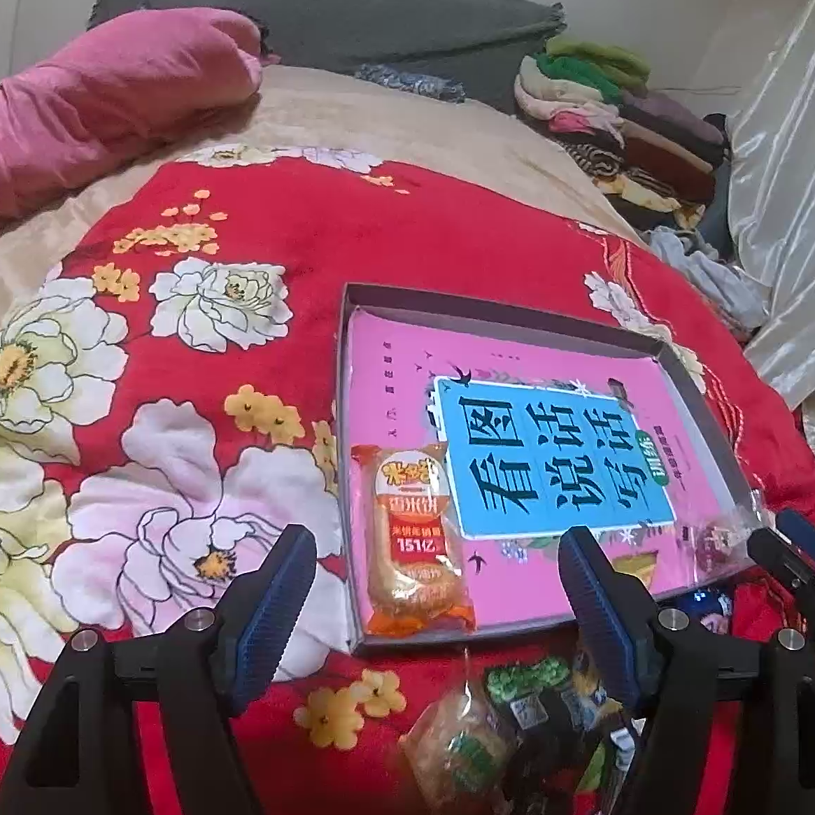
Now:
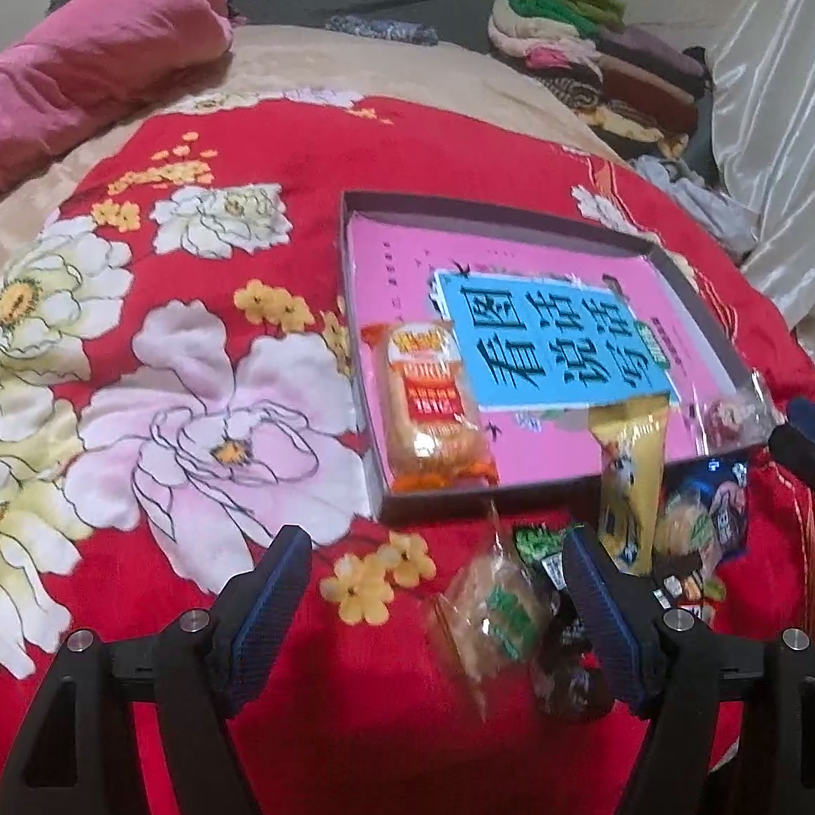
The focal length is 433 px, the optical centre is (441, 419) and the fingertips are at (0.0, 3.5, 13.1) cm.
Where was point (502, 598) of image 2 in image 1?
[465, 743]
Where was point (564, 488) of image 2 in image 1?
[540, 632]
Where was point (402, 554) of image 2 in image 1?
[374, 690]
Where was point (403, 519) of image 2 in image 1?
[378, 653]
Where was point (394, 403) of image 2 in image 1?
[378, 539]
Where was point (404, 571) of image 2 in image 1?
[374, 704]
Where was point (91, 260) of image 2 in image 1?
[87, 332]
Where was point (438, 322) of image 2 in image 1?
[431, 448]
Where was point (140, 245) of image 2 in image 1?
[137, 321]
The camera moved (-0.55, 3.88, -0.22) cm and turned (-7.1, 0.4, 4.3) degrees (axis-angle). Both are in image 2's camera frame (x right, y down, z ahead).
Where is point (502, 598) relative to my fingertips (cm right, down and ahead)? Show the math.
In image 1: (465, 743)
Lens distortion: too large to triangulate
Depth by eye ≈ 14.4 cm
Right of the camera ≈ 2.2 cm
Down from the camera ≈ 6.4 cm
Offset = (right, down, depth) − fingertips = (2.2, 6.4, 14.4) − (0.0, 3.5, 13.1) = (2.2, 2.9, 1.3) cm
Between the fingers? no
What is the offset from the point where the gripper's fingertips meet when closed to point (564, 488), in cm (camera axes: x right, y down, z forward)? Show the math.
In image 1: (540, 632)
Lens distortion: too large to triangulate
Depth by eye ≈ 18.6 cm
Right of the camera ≈ 5.5 cm
Down from the camera ≈ 3.1 cm
Offset = (right, down, depth) − fingertips = (5.5, 3.1, 18.6) − (0.0, 3.5, 13.1) = (5.5, -0.4, 5.5) cm
Between the fingers? no
